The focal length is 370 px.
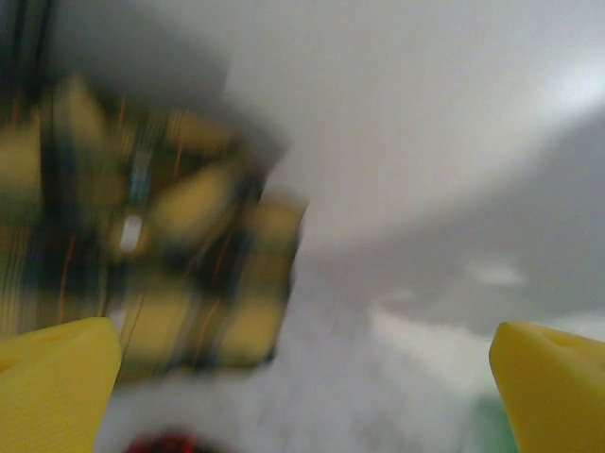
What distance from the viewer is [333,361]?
20.74 inches

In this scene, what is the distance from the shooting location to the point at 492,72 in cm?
31.5

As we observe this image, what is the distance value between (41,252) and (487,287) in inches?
19.24

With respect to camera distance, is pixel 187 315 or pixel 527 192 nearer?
pixel 187 315

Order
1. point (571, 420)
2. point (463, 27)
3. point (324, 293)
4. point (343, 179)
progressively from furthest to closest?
point (324, 293) > point (343, 179) > point (463, 27) > point (571, 420)

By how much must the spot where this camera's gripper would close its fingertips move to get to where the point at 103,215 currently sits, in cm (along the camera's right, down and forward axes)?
(-13.8, -3.6, 16.1)

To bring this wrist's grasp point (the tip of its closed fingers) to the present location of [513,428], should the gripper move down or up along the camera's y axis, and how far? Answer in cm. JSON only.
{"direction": "down", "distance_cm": 1.9}

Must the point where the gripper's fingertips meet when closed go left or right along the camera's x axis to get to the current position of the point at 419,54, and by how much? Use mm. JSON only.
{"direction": "right", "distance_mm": 103}

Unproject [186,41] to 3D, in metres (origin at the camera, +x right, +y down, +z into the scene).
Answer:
(-0.118, -0.190, 0.379)

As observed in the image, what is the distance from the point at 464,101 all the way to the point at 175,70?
30.3cm

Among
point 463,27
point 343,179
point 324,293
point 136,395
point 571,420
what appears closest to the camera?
point 571,420

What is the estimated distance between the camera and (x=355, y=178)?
1.422 feet

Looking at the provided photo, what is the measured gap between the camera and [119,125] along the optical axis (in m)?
0.28

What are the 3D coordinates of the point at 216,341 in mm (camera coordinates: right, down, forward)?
(-78, 108, 341)

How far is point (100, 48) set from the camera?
416mm

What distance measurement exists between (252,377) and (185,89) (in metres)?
0.35

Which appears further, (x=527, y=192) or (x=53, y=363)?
(x=527, y=192)

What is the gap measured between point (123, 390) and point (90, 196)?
0.20 metres

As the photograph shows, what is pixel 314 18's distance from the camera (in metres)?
0.33

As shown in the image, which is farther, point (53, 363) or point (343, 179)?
point (343, 179)

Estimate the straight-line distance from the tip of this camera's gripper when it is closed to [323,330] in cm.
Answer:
46.6

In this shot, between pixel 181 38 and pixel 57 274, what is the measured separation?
26.4 cm

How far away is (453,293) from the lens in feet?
1.69

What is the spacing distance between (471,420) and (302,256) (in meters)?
0.44

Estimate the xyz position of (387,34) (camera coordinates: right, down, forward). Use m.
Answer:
(0.075, -0.166, 0.320)

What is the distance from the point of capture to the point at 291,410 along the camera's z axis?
452mm

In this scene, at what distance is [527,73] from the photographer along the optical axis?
30.7 centimetres
